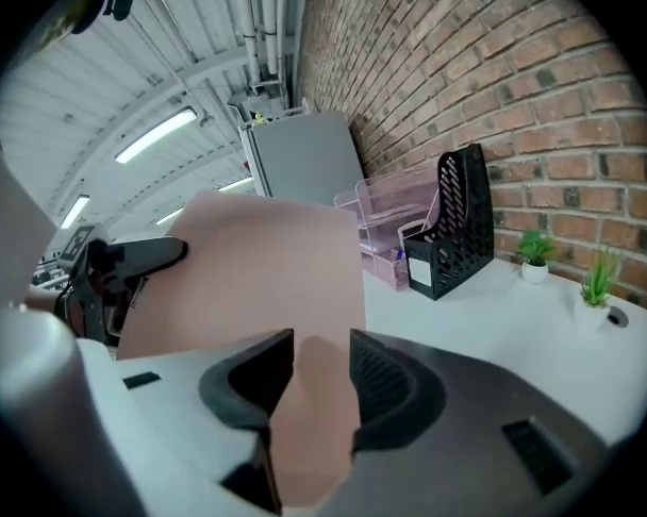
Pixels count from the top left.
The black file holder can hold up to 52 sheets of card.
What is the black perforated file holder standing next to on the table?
It is standing next to a pink mesh tray organizer.
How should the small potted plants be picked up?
Gently, by the pot, keeping it upright.
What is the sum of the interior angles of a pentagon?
540 degrees
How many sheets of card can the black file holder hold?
It can hold up to 52 sheets of card.
hey which is further back, the surface at (260, 138) or the surface at (212, 235)
the surface at (260, 138)
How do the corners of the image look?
Dark, with strong wide-angle distortion.
